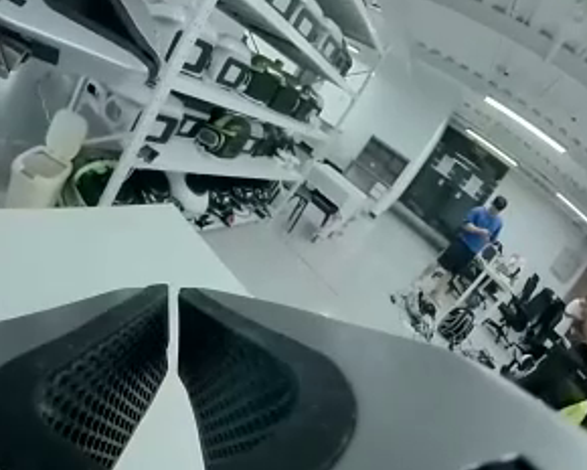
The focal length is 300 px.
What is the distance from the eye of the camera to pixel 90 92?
1.127 m

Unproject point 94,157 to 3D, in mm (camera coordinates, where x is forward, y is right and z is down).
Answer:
(1196, -921, -328)

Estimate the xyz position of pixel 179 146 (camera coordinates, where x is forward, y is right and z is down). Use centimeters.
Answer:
(137.9, -54.3, -41.6)

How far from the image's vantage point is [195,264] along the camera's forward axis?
2.245ft

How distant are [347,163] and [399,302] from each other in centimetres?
309.5

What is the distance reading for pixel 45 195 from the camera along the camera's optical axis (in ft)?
3.258

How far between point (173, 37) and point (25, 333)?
3.753ft

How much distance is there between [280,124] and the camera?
5.596 feet

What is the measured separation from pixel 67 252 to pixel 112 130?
79.8cm

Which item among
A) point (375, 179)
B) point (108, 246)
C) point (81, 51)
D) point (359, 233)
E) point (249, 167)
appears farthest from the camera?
point (375, 179)

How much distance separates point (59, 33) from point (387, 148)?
20.021 ft

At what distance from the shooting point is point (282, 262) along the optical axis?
8.932 feet

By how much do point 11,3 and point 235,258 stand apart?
7.377ft

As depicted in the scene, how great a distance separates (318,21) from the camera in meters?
1.492

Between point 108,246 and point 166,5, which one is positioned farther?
point 166,5

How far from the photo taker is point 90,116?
1.082 meters

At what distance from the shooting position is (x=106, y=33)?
0.412ft

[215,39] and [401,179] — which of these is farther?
[401,179]

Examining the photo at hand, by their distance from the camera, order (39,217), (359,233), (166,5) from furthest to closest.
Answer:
1. (359,233)
2. (166,5)
3. (39,217)

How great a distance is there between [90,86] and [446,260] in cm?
453.0

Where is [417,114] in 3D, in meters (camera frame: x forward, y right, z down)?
(5.478, 2.357, -2.003)

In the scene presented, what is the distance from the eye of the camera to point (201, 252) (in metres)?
0.733
